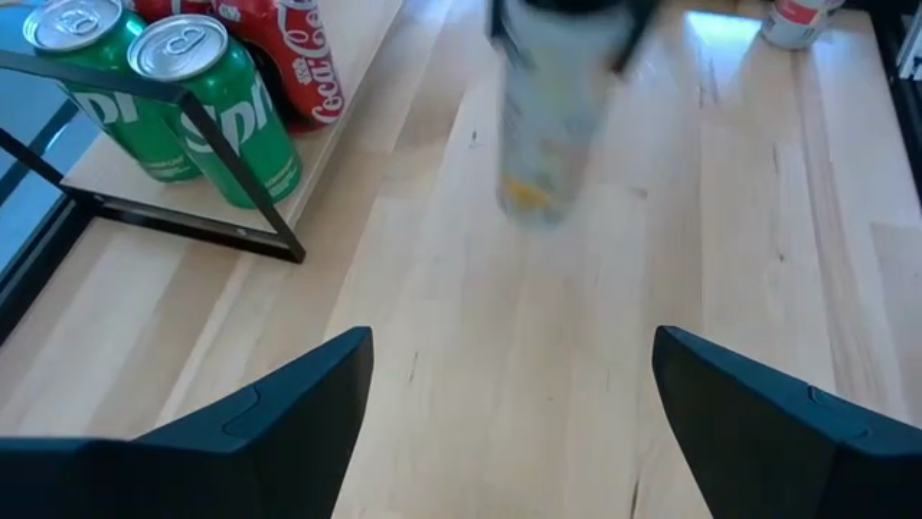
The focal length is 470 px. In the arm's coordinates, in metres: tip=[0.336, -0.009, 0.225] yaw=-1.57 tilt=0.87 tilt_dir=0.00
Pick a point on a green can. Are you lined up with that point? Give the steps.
Green can: at (81, 33)
Spot straight below the gripper: (480, 467)
Error right in the picture ≈ -0.233 m
Error up in the picture ≈ 0.208 m
Picture right, in the arm's axes = (cos(yaw), sin(yaw)) = (cos(-1.57), sin(-1.57)) = (0.001, -1.000)
Picture up, in the arm's axes = (-sin(yaw), cos(yaw)) = (1.000, 0.001)
Move = error right × picture right + error up × picture up = -0.233 × (0.001, -1.000) + 0.208 × (1.000, 0.001) = (0.208, 0.233) m
Target = tip + move = (0.336, -0.009) + (0.208, 0.233) = (0.544, 0.224) m
Length of the move = √(0.208² + 0.233²) = 0.312 m
Lined up (within 0.02 m)? 0.312 ≥ 0.02, so no
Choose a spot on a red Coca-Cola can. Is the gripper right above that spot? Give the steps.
Red Coca-Cola can: at (277, 26)
Spot straight below the gripper: (480, 467)
Error right in the picture ≈ -0.133 m
Error up in the picture ≈ 0.242 m
Picture right, in the arm's axes = (cos(yaw), sin(yaw)) = (cos(-1.57), sin(-1.57)) = (0.001, -1.000)
Picture up, in the arm's axes = (-sin(yaw), cos(yaw)) = (1.000, 0.001)
Move = error right × picture right + error up × picture up = -0.133 × (0.001, -1.000) + 0.242 × (1.000, 0.001) = (0.242, 0.133) m
Target = tip + move = (0.336, -0.009) + (0.242, 0.133) = (0.578, 0.124) m
Length of the move = √(0.242² + 0.133²) = 0.276 m
Lined up (within 0.02 m)? 0.276 ≥ 0.02, so no
